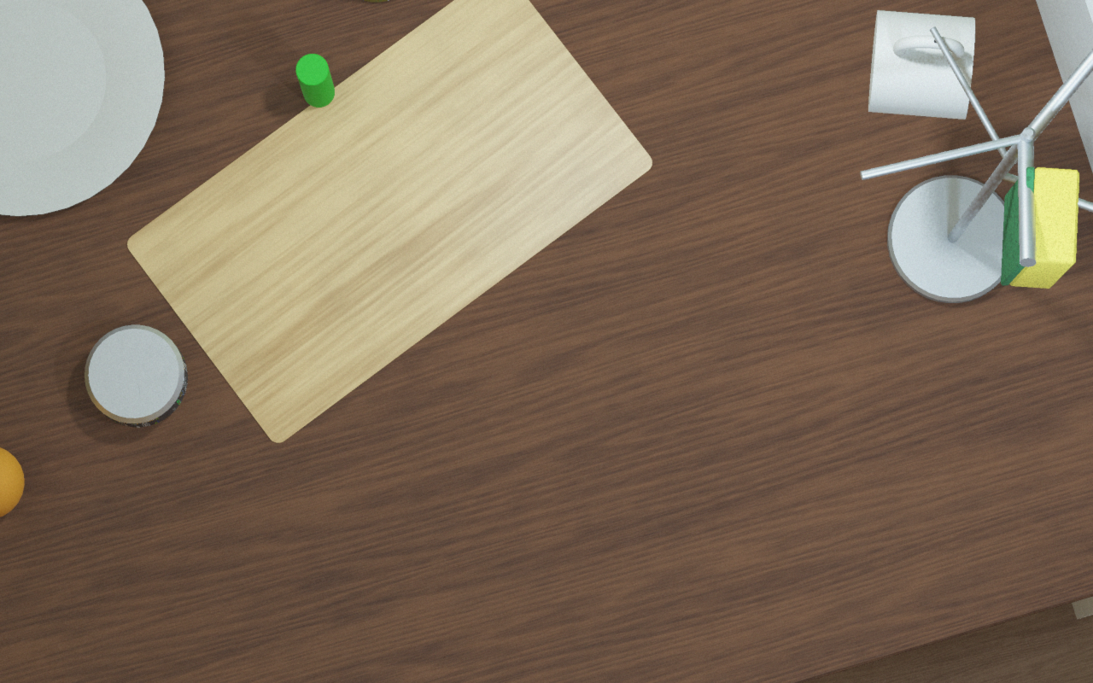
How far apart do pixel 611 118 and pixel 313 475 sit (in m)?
0.41

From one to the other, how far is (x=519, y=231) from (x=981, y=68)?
43.0cm

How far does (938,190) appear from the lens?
2618 mm

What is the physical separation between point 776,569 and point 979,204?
1.208 feet

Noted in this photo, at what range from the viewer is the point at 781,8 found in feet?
8.72

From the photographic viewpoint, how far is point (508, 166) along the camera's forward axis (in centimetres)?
263.3

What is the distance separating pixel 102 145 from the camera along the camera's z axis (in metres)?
2.63

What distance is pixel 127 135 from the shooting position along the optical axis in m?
2.62

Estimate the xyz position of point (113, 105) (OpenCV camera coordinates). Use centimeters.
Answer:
(-37.7, -20.6, 263.4)

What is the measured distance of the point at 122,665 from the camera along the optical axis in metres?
2.57

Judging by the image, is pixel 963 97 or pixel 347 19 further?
pixel 347 19

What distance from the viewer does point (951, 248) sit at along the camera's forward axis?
261.0cm

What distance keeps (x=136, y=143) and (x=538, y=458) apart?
0.44 meters

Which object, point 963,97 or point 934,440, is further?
point 934,440

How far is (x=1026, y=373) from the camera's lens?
8.557ft

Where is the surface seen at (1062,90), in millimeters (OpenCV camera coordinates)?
(388, -189, 2272)

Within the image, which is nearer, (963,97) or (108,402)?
(963,97)
